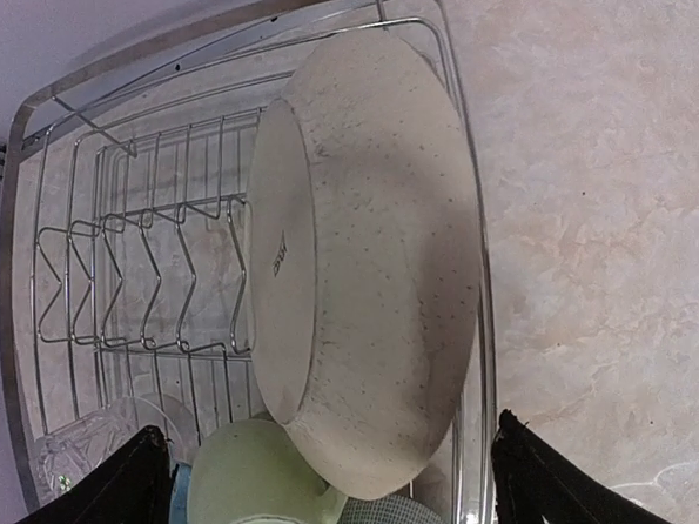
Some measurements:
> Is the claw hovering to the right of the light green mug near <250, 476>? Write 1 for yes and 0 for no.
1
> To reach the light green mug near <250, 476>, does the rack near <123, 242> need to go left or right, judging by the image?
right
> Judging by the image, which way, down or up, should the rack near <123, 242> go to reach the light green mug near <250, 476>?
down
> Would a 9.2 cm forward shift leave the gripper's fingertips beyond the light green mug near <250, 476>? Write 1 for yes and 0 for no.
1
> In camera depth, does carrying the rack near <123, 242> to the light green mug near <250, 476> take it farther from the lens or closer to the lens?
closer
